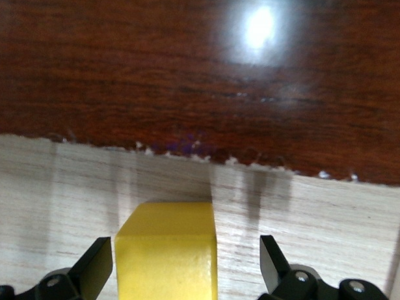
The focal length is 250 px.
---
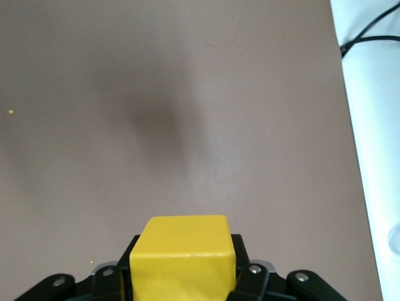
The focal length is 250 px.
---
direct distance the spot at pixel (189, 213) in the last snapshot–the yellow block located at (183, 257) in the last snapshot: 27.2 centimetres
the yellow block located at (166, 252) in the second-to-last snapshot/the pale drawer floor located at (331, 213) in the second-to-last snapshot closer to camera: The yellow block
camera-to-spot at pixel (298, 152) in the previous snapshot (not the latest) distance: 7.6 centimetres
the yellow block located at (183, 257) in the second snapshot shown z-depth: 11.6 centimetres
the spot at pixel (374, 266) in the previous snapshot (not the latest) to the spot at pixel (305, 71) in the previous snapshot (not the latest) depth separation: 9.4 centimetres
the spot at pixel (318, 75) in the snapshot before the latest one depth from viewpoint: 7.4 centimetres
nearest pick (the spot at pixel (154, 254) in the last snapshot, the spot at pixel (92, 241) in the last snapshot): The spot at pixel (154, 254) in the last snapshot
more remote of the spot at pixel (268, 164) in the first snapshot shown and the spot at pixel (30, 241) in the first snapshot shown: The spot at pixel (30, 241) in the first snapshot shown
